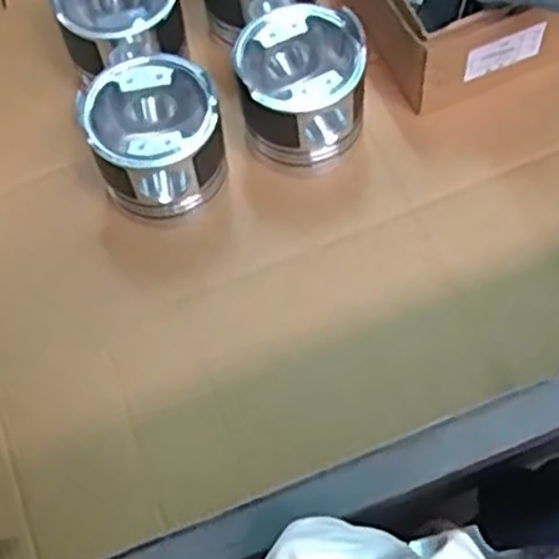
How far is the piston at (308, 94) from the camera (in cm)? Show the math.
Opposite edges: (299, 3), (299, 166)
True size ≈ 13.0 cm
Apparent size = 166 - 3 = 163 px
Focal length ≈ 800 px
Depth = focal length × true size / apparent size = 800 × 13.0 / 163 = 63.8 cm
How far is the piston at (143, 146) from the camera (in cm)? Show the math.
Opposite edges: (153, 54), (152, 218)
True size ≈ 12.7 cm
Apparent size = √((153 - 152)² + (218 - 54)²) = 164 px
Depth = focal length × true size / apparent size = 800 × 12.7 / 164 = 62.0 cm
